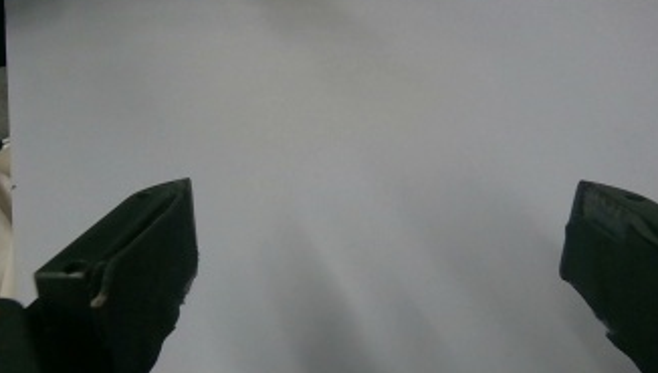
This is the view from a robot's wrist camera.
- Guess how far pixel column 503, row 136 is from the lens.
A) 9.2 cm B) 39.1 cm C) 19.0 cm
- C
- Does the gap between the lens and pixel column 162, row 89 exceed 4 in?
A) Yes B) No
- A
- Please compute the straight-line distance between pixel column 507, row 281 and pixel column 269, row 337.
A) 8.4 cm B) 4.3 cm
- A
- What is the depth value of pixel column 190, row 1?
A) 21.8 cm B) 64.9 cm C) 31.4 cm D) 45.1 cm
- C
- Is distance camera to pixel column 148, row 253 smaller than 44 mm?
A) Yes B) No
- B
